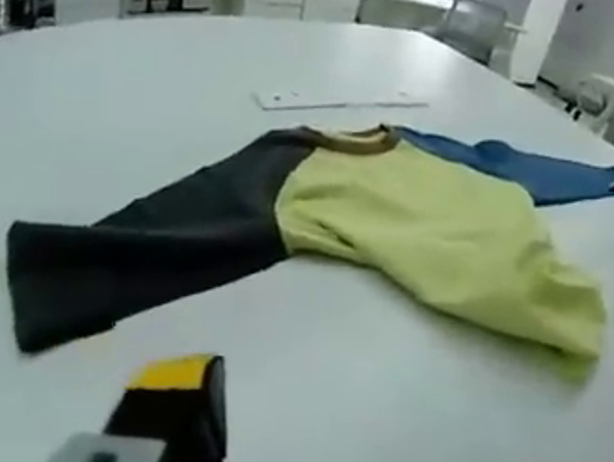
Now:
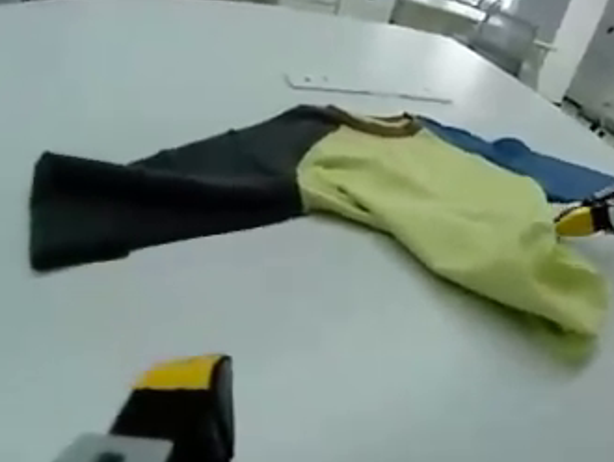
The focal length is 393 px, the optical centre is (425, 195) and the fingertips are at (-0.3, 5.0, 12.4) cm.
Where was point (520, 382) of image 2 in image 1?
[520, 410]
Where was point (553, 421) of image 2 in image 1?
[559, 448]
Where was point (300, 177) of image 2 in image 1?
[279, 216]
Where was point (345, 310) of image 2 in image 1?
[340, 358]
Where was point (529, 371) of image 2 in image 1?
[530, 399]
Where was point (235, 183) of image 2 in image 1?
[212, 232]
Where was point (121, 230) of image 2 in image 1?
[103, 300]
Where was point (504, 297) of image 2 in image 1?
[501, 326]
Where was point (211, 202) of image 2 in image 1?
[190, 257]
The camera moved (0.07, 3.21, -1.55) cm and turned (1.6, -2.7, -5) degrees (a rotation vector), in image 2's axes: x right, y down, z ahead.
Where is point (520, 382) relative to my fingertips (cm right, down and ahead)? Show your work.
Match in image 1: (520, 410)
Lens distortion: too large to triangulate
Depth by eye ~ 24.4 cm
Right of the camera ~ 6.5 cm
Down from the camera ~ 13.0 cm
From the fingertips = (right, down, depth) - fingertips = (6.5, 13.0, 24.4) - (-0.3, 5.0, 12.4) = (6.8, 8.0, 12.0) cm
Is that point where the fingertips would close? no
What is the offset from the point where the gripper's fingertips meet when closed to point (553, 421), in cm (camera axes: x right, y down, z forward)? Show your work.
Match in image 1: (559, 448)
Lens distortion: too large to triangulate
Depth by eye ~ 22.1 cm
Right of the camera ~ 8.6 cm
Down from the camera ~ 15.1 cm
From the fingertips = (right, down, depth) - fingertips = (8.6, 15.1, 22.1) - (-0.3, 5.0, 12.4) = (8.9, 10.1, 9.7) cm
Is that point where the fingertips would close? no
